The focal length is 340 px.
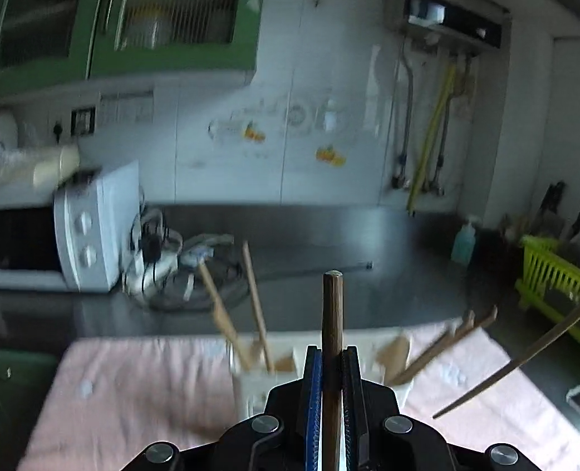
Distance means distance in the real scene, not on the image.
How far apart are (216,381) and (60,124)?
0.94 metres

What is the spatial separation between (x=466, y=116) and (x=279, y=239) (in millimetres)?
783

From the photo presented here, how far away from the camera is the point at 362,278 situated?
88.0 cm

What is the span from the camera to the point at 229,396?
1.434ft

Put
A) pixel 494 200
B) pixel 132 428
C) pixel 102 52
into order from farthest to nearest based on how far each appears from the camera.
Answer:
1. pixel 494 200
2. pixel 102 52
3. pixel 132 428

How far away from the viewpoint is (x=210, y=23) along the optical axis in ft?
2.16

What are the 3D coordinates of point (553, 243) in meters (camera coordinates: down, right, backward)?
(0.003, 0.734, -0.761)

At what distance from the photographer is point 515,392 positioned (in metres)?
0.43

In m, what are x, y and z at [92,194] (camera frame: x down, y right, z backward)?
(-0.093, -0.408, -0.621)

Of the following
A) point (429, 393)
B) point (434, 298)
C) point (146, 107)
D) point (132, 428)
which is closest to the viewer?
point (132, 428)

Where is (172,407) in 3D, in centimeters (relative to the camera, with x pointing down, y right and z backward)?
(22.6, -16.7, -40.4)

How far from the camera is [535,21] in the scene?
759 mm

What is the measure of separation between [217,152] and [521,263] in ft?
3.24

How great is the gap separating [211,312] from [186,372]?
0.21m

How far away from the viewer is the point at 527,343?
0.60 metres

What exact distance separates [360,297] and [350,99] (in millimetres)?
613

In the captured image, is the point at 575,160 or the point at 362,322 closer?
the point at 362,322

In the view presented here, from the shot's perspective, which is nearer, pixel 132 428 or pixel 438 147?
pixel 132 428

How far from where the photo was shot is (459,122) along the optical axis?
105.4 cm

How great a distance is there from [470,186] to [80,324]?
4.031ft

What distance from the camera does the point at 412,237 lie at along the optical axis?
1.17m

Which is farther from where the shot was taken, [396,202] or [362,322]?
[396,202]

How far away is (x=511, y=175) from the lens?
0.99m
